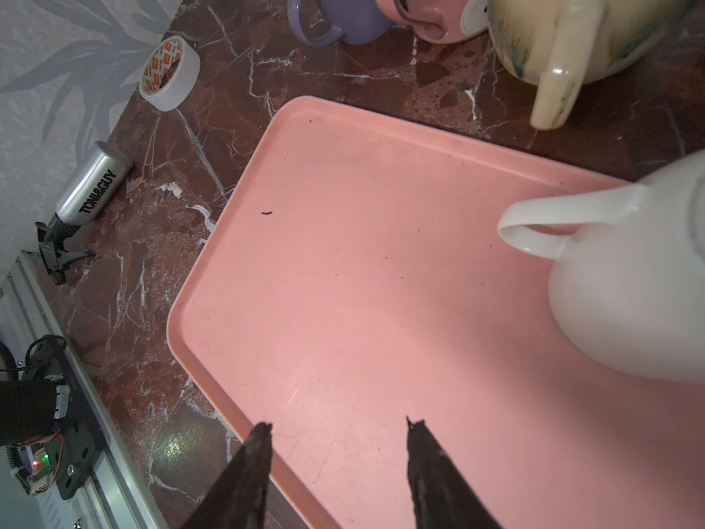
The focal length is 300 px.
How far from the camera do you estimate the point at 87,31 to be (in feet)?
1.472

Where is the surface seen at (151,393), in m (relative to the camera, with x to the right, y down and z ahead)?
(-0.208, 0.125, 0.296)

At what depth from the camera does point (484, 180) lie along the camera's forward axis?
216mm

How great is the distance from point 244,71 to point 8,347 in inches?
21.06

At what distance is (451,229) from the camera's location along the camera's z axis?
21.7cm

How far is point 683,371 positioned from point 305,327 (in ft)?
0.674

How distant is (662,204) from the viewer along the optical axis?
98mm

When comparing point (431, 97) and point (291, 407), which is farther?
point (431, 97)

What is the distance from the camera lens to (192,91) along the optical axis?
15.49 inches

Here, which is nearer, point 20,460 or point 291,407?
point 291,407

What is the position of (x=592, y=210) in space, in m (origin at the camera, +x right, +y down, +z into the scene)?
(0.092, -0.020, 0.121)

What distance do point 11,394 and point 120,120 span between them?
0.381 m

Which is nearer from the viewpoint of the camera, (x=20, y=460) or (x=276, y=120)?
(x=276, y=120)

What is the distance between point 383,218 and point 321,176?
0.075 metres

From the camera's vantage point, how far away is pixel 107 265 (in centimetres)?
37.9

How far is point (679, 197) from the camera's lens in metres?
0.094

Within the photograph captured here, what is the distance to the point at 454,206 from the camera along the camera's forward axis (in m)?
0.220

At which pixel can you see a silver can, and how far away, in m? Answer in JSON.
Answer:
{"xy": [92, 184], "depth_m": 0.376}
